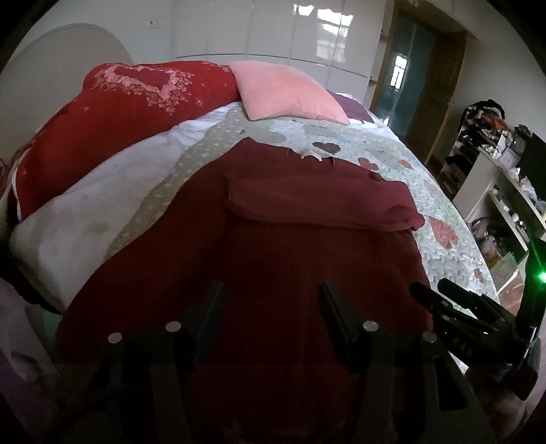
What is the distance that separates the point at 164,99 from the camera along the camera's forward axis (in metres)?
0.424

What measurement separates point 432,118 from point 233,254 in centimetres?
294.3

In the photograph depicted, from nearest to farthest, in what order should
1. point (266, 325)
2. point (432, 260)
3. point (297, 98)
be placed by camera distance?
point (266, 325)
point (432, 260)
point (297, 98)

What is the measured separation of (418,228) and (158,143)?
0.572 meters

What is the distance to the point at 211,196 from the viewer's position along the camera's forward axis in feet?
0.865

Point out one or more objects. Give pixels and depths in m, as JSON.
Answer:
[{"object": "white sheet", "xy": [102, 191], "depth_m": 0.289}]

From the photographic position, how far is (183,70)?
0.514 meters

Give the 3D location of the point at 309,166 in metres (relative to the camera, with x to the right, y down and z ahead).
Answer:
(0.075, -0.127, 0.402)

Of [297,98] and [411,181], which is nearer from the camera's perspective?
[411,181]

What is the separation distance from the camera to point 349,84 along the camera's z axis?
164.4cm

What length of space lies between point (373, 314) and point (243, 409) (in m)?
0.165

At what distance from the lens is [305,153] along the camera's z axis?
43.9 cm

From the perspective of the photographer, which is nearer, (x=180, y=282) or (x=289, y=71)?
(x=180, y=282)

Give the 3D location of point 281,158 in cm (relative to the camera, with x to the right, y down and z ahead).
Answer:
(1.9, -14.5, 40.7)

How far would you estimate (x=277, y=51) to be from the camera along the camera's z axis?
4.801 ft

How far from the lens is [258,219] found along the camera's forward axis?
271mm

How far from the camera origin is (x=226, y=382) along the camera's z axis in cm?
14.2

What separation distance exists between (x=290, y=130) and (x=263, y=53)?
1702 millimetres
